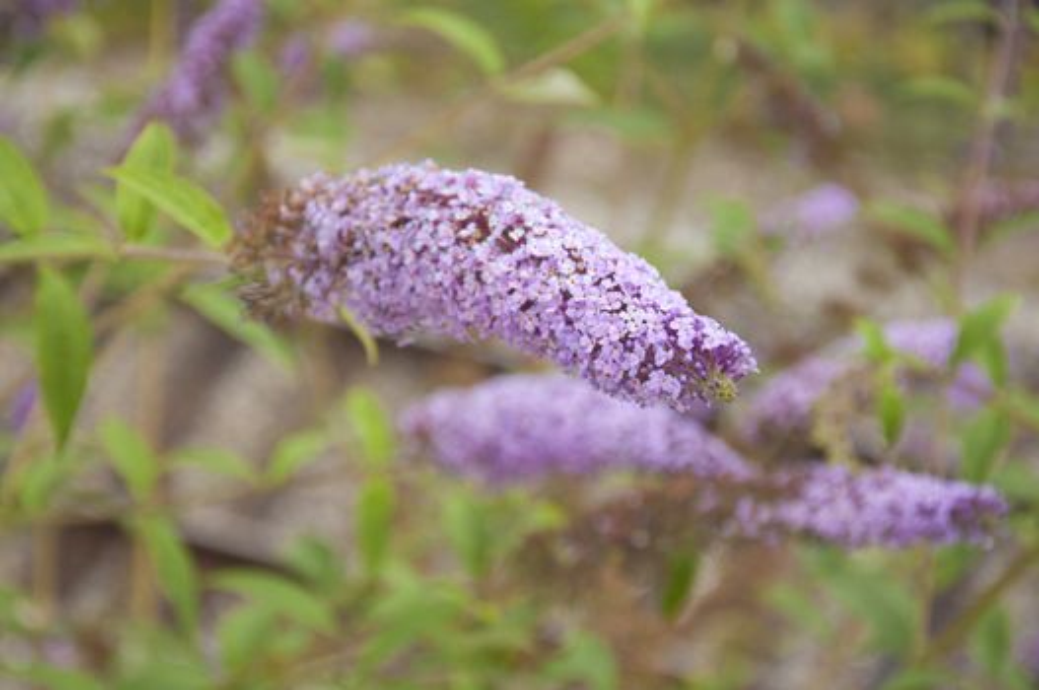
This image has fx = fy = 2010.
Set the gripper width for the green leaf at column 62, row 349: how wide is it, in inches? It's about 0.7 inches across.
How long is the green leaf at column 62, row 349 in reality, in inches? I'd say 2.2 inches.
Distance of the green leaf at column 62, row 349 from the lens, in inches? That's 25.9 inches.
